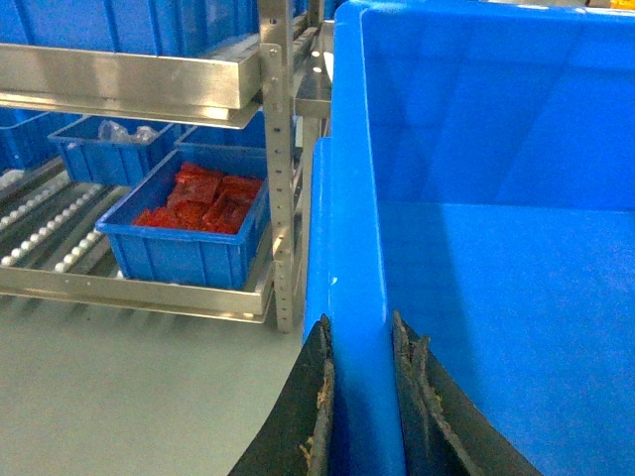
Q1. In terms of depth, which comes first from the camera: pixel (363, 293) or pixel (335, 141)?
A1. Closer: pixel (363, 293)

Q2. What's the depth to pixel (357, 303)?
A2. Roughly 9.7 centimeters from the viewpoint.

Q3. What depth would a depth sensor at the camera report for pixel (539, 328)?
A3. Somewhere near 27.5 centimeters.

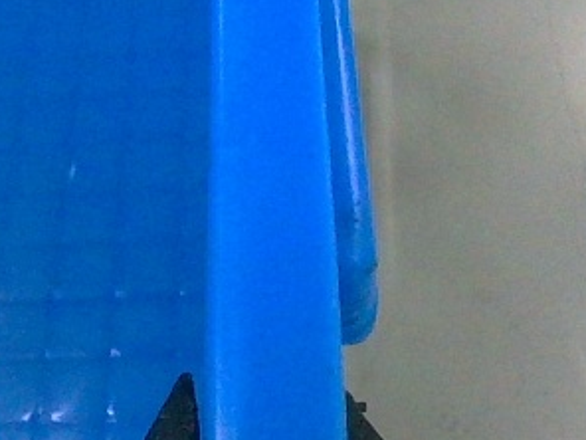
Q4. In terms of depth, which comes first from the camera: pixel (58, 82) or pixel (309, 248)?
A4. Closer: pixel (309, 248)

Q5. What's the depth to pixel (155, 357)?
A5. Roughly 25.5 centimeters from the viewpoint.

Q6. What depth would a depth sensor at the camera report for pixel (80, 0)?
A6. Somewhere near 31.4 centimeters.

